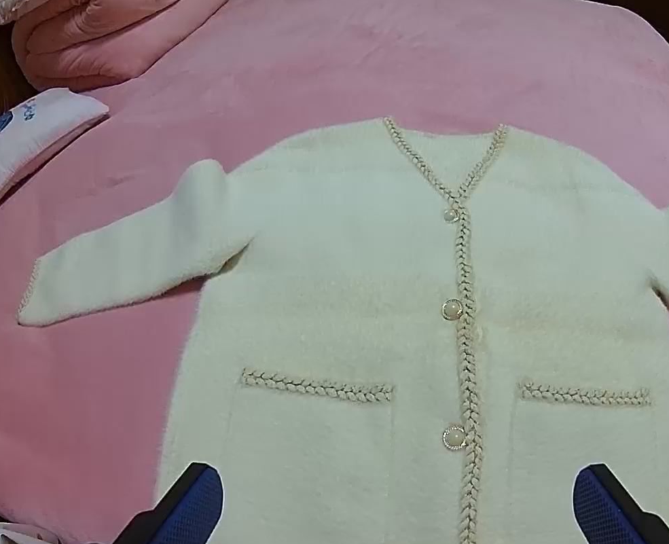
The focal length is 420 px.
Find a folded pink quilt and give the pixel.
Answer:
[117,19]

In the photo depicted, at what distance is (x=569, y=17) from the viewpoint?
3.762 feet

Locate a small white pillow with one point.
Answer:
(25,148)

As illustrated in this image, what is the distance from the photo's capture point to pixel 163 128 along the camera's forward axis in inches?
29.65

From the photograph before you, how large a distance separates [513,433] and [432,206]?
11.14 inches

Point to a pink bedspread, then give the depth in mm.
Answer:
(463, 60), 885 mm

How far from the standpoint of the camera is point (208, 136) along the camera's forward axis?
705mm

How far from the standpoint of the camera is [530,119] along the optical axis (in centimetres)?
71.6

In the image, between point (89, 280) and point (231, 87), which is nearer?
point (89, 280)

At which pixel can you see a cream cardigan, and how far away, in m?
[395, 324], 0.408 m

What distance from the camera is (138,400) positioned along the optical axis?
407 millimetres

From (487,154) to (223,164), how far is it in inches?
15.48

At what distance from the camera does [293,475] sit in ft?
1.097

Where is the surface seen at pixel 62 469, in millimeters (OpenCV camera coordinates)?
(-325, 204, 372)

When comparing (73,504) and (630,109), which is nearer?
(73,504)

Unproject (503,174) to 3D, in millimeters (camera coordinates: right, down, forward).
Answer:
(217, -135, 518)

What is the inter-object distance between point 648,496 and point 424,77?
33.33 inches

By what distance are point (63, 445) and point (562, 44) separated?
142.5 cm

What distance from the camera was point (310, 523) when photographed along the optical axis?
12.09 inches

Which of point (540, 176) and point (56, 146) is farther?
point (56, 146)

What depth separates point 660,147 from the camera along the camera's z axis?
657 mm
